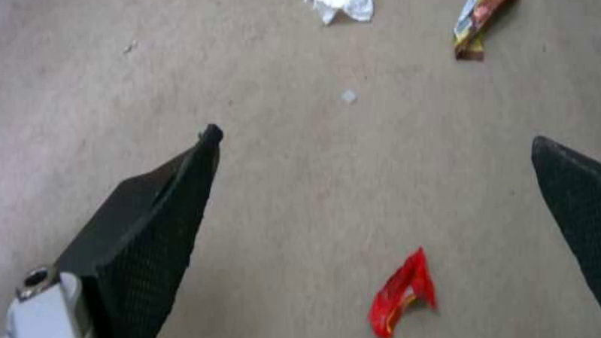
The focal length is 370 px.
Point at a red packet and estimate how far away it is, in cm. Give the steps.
Location: (402, 293)
Edges: (368, 318), (430, 276)
Apparent span = √((430 − 368)² + (318 − 276)²) = 75 px
Real span ≈ 6.3 cm
Distance = focal length × real span / apparent span = 370 × 6.3 / 75 = 31.1 cm
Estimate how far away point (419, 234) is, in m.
0.379
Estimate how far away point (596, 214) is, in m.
0.093
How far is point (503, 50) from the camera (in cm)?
52.5
